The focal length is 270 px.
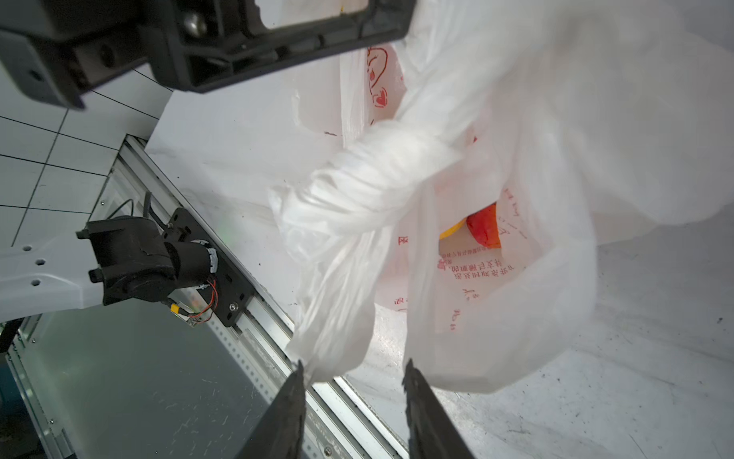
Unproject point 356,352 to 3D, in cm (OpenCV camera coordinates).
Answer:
(-0.4, 4.4, 10.3)

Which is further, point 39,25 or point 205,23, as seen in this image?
point 205,23

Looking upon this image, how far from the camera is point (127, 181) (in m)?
0.481

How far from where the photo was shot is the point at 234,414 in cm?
37.4

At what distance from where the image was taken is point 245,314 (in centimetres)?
38.2

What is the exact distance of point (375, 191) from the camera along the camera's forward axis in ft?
0.238

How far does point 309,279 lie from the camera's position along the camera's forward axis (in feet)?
0.314

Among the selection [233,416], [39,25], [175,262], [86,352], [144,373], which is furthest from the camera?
[86,352]

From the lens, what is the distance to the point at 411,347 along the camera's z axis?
11.0cm

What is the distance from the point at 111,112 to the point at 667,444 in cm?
81.1

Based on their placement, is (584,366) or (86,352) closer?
(584,366)

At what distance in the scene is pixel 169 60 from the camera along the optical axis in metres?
0.089

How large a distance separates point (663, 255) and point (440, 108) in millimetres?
301

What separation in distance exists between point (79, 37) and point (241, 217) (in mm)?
348

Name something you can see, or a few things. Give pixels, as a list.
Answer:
- red-orange peach (483, 227)

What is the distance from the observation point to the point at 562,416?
262 millimetres

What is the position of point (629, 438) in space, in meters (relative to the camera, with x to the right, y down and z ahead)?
(0.231, 0.171, 0.246)

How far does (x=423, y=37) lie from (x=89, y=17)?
9.4 centimetres
